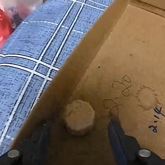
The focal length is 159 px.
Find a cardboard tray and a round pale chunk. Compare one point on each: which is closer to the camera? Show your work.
Cardboard tray: pixel (157, 41), depth ≈ 20.3 cm
Round pale chunk: pixel (79, 118), depth ≈ 12.7 cm
Comparison: 12.7 < 20.3
Closer: round pale chunk
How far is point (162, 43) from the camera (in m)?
0.201
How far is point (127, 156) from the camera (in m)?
0.075
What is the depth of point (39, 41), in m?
0.188
